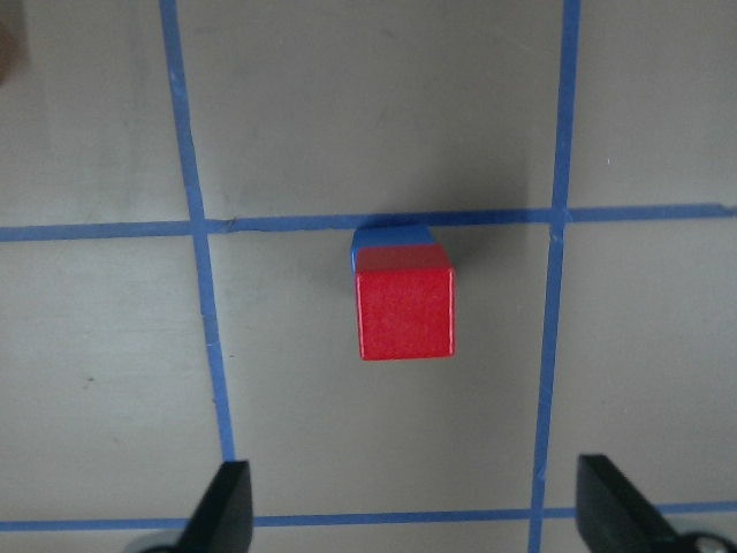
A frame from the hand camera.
Up or down from the gripper's aim in the wrist cam: how far to the red block at [405, 282]?
A: 4.3 cm up
B: 4.3 cm down
Answer:
A
what in-plane offset gets the end effector aligned with the blue block at [410, 235] in the wrist cam view
A: 1.2 cm to the right, 6.4 cm down
B: 1.2 cm to the right, 6.4 cm up
Answer:
B
What's the remaining forward stroke to the blue block at [410, 235]?
A: 17.5 cm
B: 11.2 cm
Answer:
A
What advance is still needed to bring the fingertips level with the red block at [405, 282]?
A: 5.5 cm
B: 2.8 cm
C: 10.8 cm
Answer:
C
